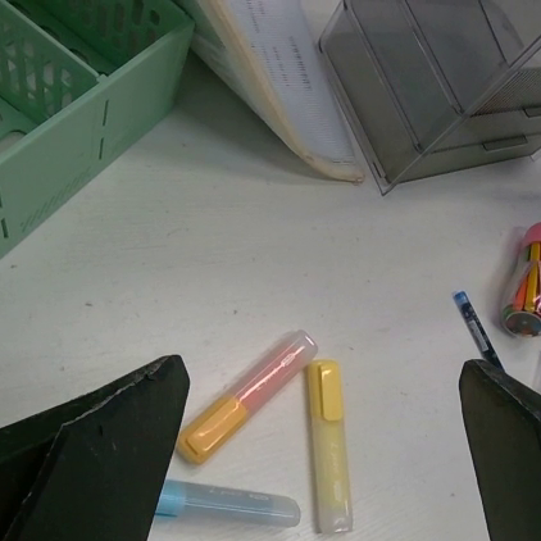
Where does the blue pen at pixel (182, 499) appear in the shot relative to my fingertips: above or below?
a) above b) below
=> b
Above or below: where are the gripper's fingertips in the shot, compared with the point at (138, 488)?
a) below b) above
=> b
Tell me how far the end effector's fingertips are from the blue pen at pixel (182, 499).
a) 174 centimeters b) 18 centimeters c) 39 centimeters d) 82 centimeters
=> b
